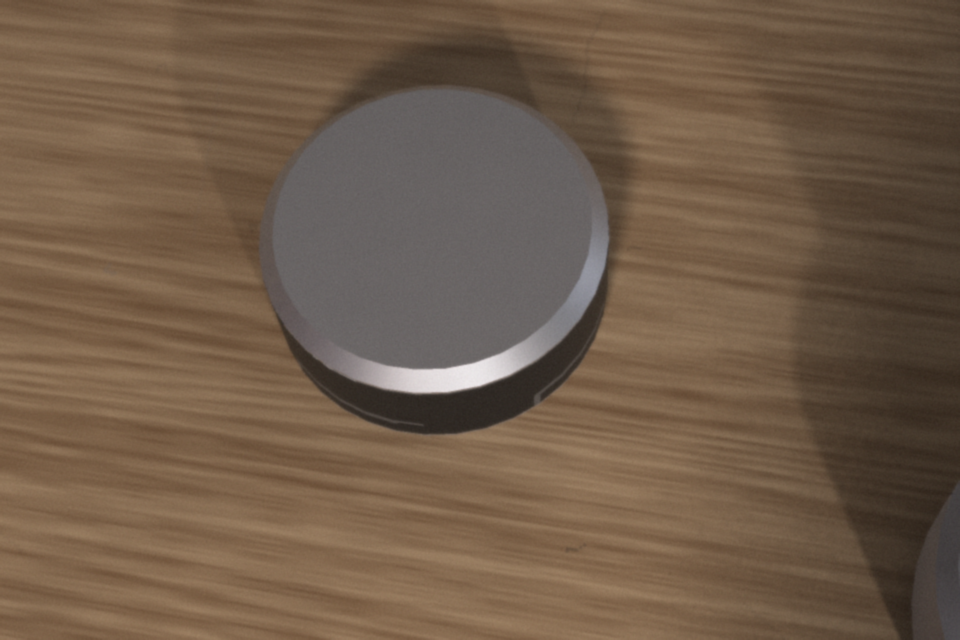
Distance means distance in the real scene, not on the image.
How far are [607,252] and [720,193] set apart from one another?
0.06 m

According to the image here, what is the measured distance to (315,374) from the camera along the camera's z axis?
1.252 ft

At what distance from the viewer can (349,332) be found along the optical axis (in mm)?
365

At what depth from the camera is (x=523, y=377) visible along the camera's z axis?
1.209 ft

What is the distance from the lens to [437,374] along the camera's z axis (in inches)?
14.19

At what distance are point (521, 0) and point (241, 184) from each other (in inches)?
3.78

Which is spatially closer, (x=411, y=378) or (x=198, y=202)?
(x=411, y=378)

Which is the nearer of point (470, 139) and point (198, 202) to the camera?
point (470, 139)

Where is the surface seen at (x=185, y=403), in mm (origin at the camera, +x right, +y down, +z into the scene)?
(-75, 21, 398)

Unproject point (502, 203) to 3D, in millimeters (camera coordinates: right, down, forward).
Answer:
(5, -28, 378)

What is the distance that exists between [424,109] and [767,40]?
0.11 m

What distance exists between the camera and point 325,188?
383mm

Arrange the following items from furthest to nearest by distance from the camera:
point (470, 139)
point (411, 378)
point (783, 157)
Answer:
point (783, 157), point (470, 139), point (411, 378)

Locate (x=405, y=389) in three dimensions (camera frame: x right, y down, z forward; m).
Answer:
(-0.017, 0.016, 0.362)

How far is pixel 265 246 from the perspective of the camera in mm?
379

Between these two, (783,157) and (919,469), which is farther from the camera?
(783,157)

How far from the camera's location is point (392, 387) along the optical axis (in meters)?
0.36

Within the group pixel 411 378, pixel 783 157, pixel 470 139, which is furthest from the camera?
pixel 783 157

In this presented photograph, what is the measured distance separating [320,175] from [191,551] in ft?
0.32

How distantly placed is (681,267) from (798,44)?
7.8 cm

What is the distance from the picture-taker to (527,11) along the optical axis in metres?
0.45

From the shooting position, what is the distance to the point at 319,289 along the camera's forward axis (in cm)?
37.1

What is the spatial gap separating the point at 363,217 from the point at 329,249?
0.038 ft
